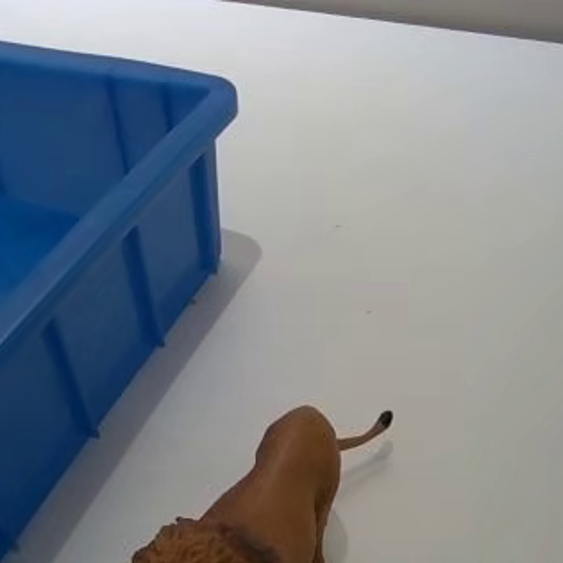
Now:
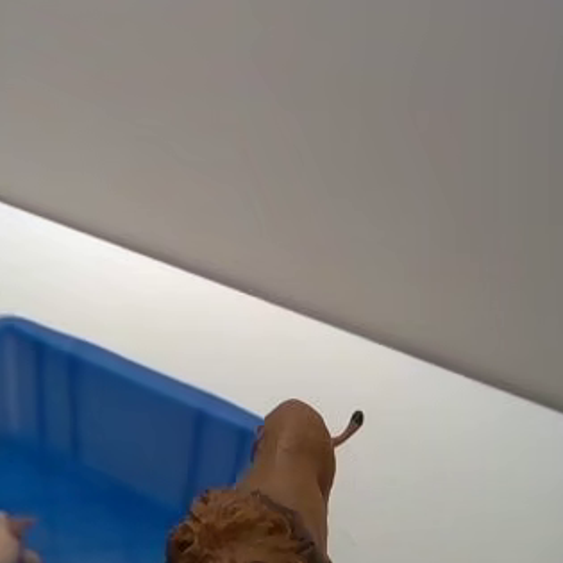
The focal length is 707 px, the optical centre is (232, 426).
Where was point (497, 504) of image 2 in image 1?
[512, 157]
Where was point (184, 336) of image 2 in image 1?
[124, 53]
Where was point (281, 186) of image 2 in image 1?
out of view
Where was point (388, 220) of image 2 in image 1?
out of view
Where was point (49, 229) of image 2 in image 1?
out of view
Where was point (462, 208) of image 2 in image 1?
out of view
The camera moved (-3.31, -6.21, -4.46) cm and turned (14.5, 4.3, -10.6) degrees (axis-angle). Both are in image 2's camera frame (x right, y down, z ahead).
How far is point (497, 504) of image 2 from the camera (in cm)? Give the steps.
Same point in image 1: (512, 157)
Lens distortion: small
Corrected for the turn = (512, 157) rotated by (-14.5, -4.3, 10.6) degrees = (465, 397)
Parallax in y = 397 − 504 = -107 px
Pixels from centre = 397 − 426 = -29 px
Depth = (focal length × move down − pixels from centre × move ahead) ÷ parallax = (707 × (-6.21) − (-29) × (-4.46)) ÷ (-107) = (-4390.47 − 129.34) ÷ (-107) = -4519.81 ÷ (-107) = 42.2 cm
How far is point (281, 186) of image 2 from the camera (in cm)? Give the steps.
Same point in image 1: out of view, so can't triangulate
Depth by eye ≈ 54.4 cm
